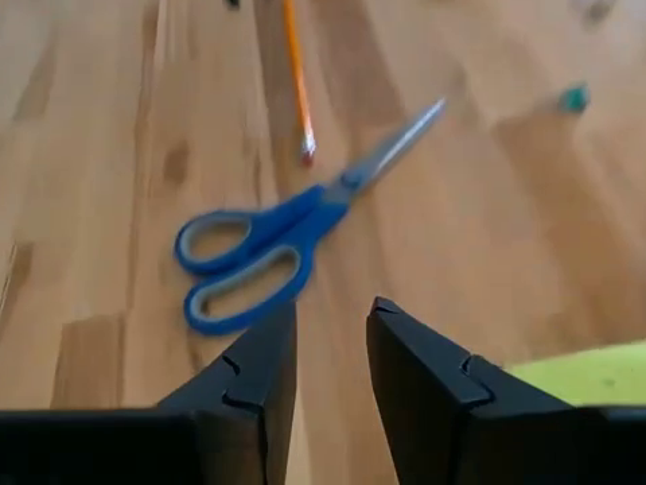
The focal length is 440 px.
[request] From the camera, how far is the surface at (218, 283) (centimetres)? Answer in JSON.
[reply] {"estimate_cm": 23.4}
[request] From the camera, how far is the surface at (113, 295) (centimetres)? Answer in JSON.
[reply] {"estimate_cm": 24.3}
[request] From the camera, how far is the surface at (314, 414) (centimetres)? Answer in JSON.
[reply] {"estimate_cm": 19.6}
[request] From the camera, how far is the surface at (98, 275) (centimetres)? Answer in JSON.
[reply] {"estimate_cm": 25.2}
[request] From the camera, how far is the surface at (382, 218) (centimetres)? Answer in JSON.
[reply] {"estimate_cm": 24.2}
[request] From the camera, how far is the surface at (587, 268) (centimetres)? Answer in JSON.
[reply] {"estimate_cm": 21.1}
